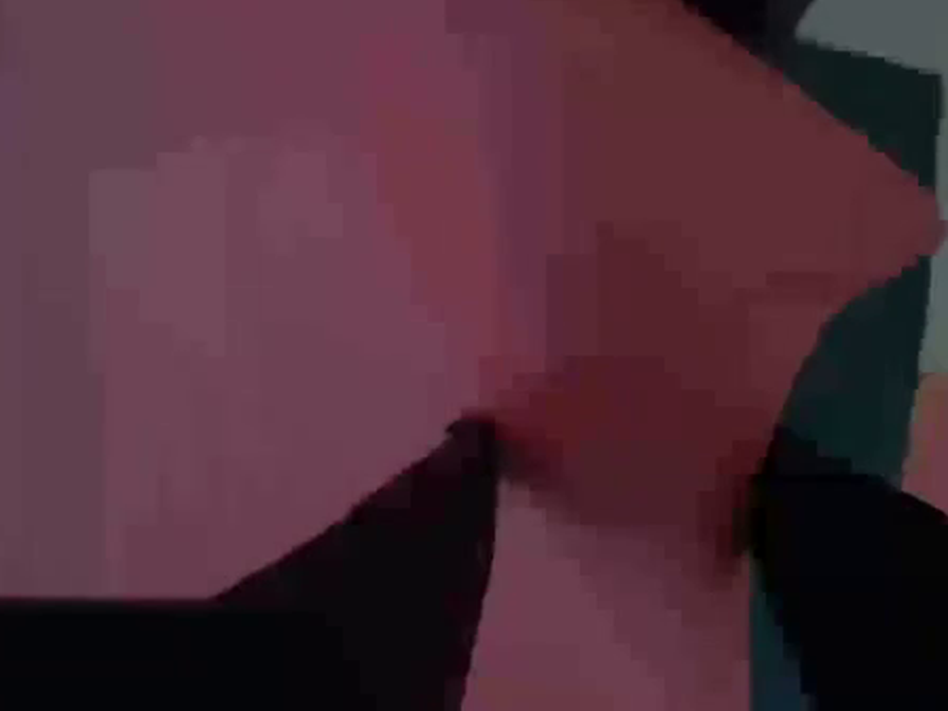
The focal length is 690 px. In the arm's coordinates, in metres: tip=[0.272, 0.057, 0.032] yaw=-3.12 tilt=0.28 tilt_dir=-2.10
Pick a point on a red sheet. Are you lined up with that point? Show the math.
Red sheet: at (631, 447)
Where the gripper would land: (614, 455)
Error right in the image ≈ 0.003 m
Error up in the image ≈ 0.002 m
Image right, in the arm's axes = (cos(yaw), sin(yaw)) = (cos(-3.12), sin(-3.12)) = (-1.000, -0.022)
Image up, in the arm's axes = (-sin(yaw), cos(yaw)) = (0.022, -1.000)
Move = error right · image right + error up · image up = 0.003 · (-1.000, -0.022) + 0.002 · (0.022, -1.000) = (-0.003, -0.002) m
Goal = tip + move = (0.272, 0.057) + (-0.003, -0.002) = (0.269, 0.055) m
Distance to move = √((-0.003)² + (-0.002)²) = 0.004 m
Lined up (within 0.02 m)? 0.004 < 0.02, so yes
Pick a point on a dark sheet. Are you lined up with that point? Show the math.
Dark sheet: at (864, 381)
Where the gripper would land: (614, 455)
Error right in the image ≈ 0.045 m
Error up in the image ≈ 0.010 m
Image right, in the arm's axes = (cos(yaw), sin(yaw)) = (cos(-3.12), sin(-3.12)) = (-1.000, -0.022)
Image up, in the arm's axes = (-sin(yaw), cos(yaw)) = (0.022, -1.000)
Move = error right · image right + error up · image up = 0.045 · (-1.000, -0.022) + 0.010 · (0.022, -1.000) = (-0.045, -0.011) m
Goal = tip + move = (0.272, 0.057) + (-0.045, -0.011) = (0.227, 0.046) m
Distance to move = √((-0.045)² + (-0.011)²) = 0.046 m
Lined up (within 0.02 m)? 0.046 ≥ 0.02, so no
